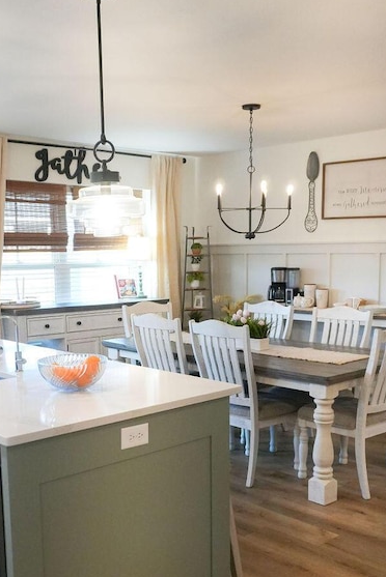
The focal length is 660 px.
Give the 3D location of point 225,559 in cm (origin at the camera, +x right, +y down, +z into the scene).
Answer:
(13, 109, 255)

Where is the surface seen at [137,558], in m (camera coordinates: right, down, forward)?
(-0.19, 0.95, 2.23)

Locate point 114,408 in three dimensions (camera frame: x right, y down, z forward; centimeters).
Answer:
(-27, 41, 221)

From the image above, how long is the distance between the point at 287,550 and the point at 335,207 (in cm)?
363

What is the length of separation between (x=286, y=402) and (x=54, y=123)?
9.54 ft

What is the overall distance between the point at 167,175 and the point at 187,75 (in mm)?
3265

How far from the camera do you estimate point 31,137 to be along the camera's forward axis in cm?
598

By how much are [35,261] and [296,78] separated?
3300mm

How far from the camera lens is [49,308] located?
5.79 m

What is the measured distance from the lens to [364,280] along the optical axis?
580 cm

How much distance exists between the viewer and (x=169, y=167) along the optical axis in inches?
277

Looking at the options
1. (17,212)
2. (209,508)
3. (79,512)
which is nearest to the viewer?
(79,512)

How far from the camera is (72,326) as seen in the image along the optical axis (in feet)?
19.6

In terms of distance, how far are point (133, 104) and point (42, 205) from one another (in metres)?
1.96

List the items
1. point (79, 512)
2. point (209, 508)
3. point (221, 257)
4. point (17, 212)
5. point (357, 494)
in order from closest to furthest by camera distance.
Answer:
point (79, 512)
point (209, 508)
point (357, 494)
point (17, 212)
point (221, 257)

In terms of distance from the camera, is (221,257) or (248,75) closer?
(248,75)

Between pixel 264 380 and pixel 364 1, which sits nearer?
pixel 364 1

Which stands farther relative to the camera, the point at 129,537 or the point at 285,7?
the point at 285,7

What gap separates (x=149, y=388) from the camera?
2512mm

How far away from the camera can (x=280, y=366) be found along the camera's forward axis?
3.77 metres

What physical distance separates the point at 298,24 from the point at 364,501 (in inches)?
98.9

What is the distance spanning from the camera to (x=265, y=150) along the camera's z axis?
660cm

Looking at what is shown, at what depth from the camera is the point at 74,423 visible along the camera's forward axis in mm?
2030
